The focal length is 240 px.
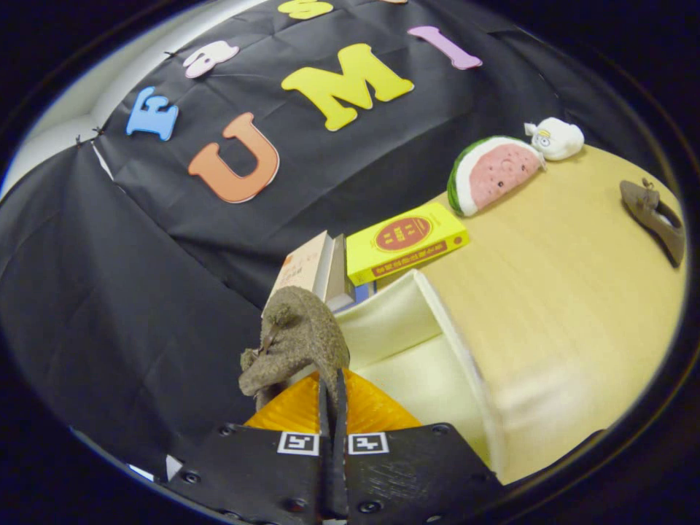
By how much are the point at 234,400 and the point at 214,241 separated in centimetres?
76.6

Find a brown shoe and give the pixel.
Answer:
[299, 342]

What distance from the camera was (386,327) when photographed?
28.2 cm

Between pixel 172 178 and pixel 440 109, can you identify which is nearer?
pixel 440 109

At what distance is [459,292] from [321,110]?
0.72m

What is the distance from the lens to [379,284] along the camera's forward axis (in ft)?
1.75

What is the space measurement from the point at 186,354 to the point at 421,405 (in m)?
0.85

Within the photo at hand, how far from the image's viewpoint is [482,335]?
0.979 ft

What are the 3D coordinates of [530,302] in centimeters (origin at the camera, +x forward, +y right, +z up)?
(27.9, 28.3, -7.0)

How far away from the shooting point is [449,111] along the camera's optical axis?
59.2 cm

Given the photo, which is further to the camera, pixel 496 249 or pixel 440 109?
pixel 440 109

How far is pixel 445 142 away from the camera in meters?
0.67

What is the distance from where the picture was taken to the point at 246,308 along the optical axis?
0.95 metres

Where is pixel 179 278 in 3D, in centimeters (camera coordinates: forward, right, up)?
(75.9, -68.2, -7.0)

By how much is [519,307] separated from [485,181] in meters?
0.34

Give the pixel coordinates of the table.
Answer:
(568, 292)

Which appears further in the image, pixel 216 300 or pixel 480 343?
pixel 216 300

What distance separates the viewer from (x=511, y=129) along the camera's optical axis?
1.973 ft

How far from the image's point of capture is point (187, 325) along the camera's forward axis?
28.24 inches
